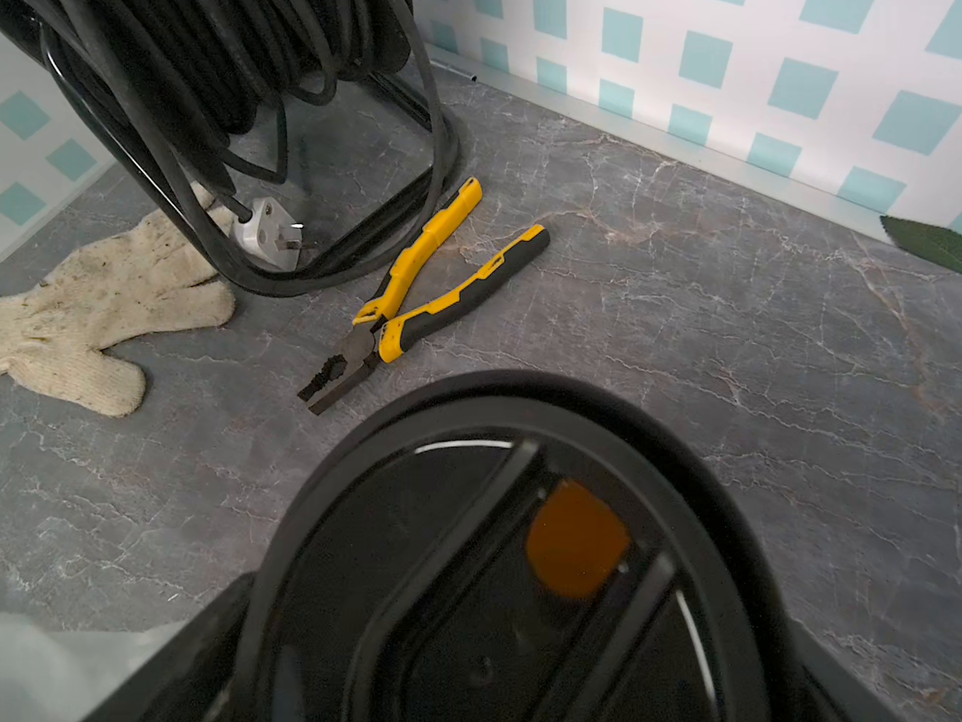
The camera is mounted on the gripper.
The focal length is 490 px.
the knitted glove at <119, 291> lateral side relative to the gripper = left
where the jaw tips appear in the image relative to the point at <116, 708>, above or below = above
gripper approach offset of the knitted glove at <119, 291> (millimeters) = 264
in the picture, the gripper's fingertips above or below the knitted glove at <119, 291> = below
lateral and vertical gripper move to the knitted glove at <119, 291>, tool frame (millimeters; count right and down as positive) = [-273, 43]
